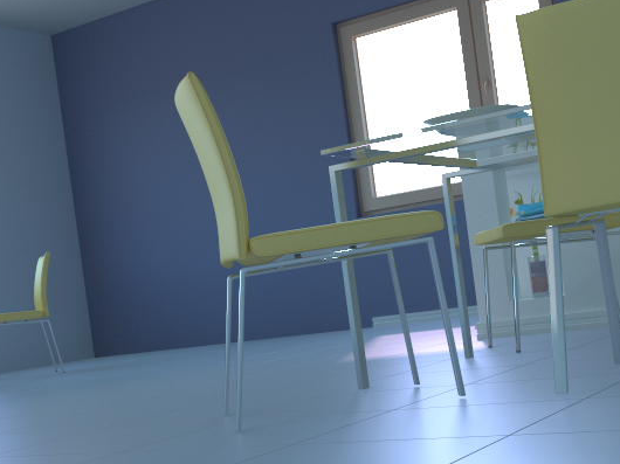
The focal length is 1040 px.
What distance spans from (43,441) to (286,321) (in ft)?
15.6

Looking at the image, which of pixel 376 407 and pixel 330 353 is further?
pixel 330 353

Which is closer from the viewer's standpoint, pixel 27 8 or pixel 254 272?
pixel 254 272

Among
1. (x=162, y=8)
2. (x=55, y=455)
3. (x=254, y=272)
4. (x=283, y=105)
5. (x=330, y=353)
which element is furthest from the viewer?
(x=162, y=8)

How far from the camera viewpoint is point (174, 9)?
7.50 metres

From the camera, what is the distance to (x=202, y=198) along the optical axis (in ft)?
24.3

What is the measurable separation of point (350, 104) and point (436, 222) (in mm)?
4783

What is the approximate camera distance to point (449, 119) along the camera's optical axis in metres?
2.39

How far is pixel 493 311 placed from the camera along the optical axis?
3.85m

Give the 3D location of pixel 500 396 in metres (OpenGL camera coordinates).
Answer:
(0.37, -0.32, -1.99)

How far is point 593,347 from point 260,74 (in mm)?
4624

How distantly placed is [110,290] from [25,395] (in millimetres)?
3753

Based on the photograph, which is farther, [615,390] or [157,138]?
[157,138]

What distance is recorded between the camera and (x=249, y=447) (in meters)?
1.75

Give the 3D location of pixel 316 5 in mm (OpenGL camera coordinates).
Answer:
(44, 1462, -6854)

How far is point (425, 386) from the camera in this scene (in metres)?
2.39

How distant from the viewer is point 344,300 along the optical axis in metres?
6.77

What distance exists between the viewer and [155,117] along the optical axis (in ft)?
25.0

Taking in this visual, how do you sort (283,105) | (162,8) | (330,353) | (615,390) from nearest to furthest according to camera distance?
(615,390) < (330,353) < (283,105) < (162,8)

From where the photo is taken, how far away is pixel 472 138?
2.35 m

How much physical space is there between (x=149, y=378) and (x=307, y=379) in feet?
4.44

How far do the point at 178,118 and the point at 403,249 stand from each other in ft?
6.63

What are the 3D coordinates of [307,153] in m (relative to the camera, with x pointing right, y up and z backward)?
(-0.02, 0.51, -6.91)
